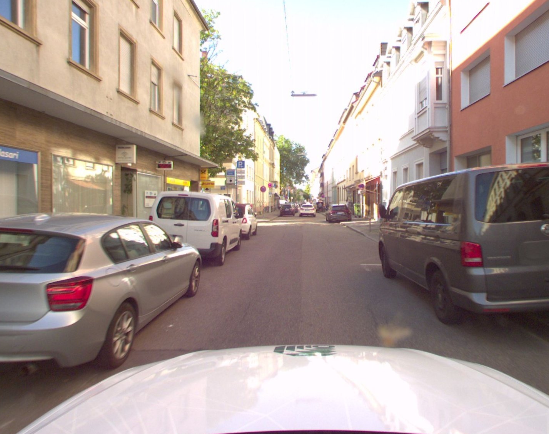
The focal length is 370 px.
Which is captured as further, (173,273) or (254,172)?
(254,172)

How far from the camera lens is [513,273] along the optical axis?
3927 mm

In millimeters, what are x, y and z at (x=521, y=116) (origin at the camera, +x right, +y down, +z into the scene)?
(6363, -2552, 9074)

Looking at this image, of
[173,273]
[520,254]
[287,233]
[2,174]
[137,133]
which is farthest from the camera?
[287,233]

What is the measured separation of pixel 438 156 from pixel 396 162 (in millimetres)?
6251

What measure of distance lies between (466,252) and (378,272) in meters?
4.34

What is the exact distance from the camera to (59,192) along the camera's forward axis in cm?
1007

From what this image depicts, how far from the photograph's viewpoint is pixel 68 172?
1042cm

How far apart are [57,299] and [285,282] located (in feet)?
14.8

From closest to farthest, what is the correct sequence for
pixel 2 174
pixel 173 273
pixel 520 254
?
1. pixel 520 254
2. pixel 173 273
3. pixel 2 174

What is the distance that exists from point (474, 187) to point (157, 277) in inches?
147

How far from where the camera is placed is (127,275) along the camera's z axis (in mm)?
3665

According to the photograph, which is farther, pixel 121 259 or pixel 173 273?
pixel 173 273

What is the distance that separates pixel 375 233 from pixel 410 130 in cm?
588

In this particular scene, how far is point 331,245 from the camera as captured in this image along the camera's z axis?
13188 millimetres

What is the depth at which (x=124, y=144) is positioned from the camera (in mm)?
12049

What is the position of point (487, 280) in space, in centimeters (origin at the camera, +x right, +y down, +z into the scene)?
(234, 69, 397)

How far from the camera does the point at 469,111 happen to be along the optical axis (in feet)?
39.3

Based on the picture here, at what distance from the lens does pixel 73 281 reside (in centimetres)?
345

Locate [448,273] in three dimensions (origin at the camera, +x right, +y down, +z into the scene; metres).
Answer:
(2.13, 0.68, 4.43)

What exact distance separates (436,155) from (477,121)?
4.80 metres

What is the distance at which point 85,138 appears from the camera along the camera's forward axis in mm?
10729

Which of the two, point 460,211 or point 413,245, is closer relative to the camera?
point 460,211
